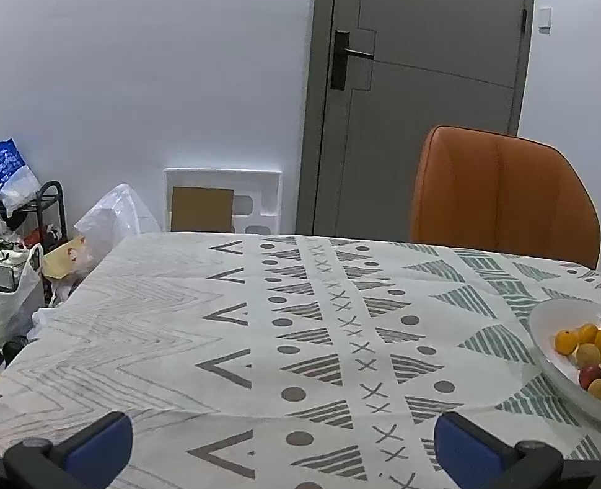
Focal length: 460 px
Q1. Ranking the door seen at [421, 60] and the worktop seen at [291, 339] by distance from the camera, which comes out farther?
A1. the door

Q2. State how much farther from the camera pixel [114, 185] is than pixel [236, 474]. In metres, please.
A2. 1.54m

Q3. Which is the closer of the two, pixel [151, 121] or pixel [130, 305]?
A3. pixel [130, 305]

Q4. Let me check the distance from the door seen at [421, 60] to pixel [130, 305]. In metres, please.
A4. 1.61m

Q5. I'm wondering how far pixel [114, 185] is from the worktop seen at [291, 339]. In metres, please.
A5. 1.63m

